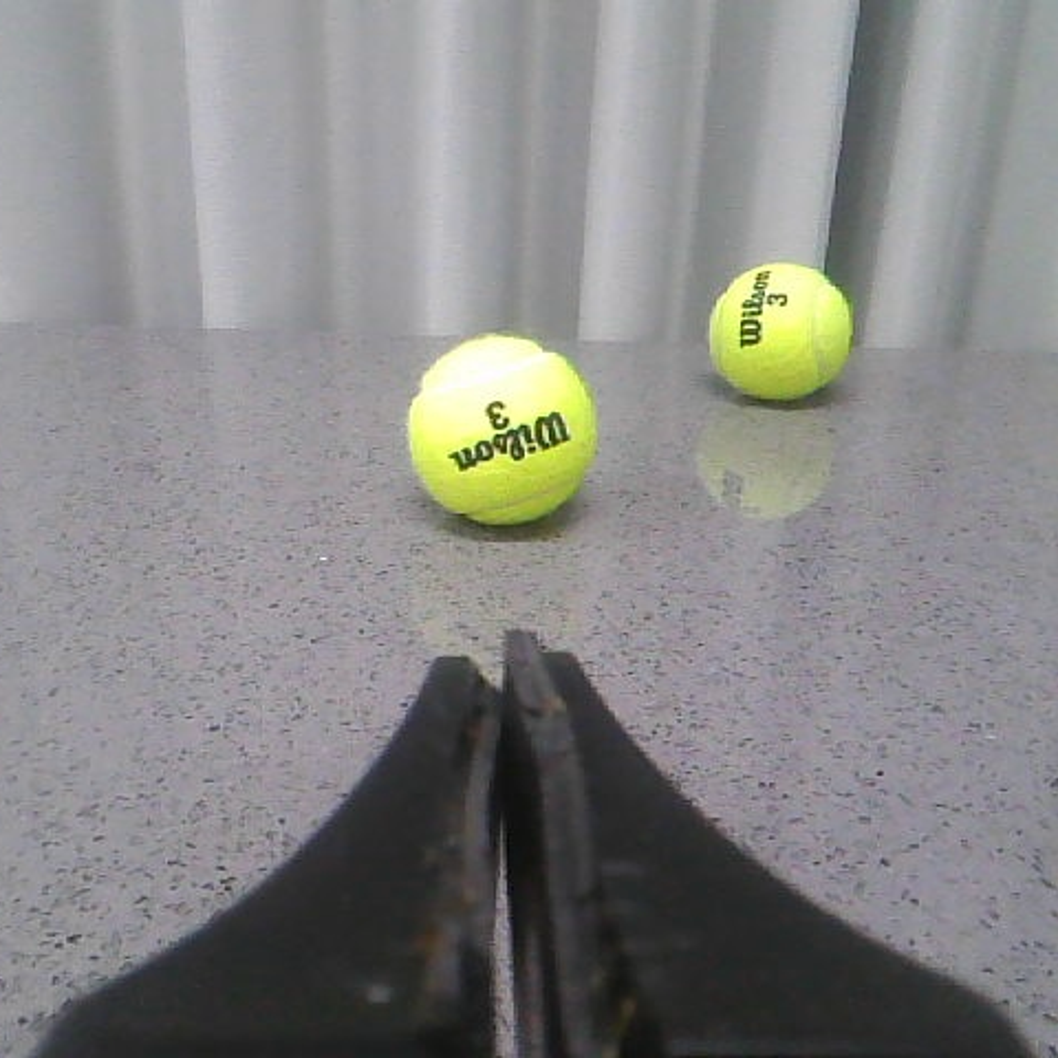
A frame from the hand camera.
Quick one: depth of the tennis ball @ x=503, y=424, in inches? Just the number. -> 14.3
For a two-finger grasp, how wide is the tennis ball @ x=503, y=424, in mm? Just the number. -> 64
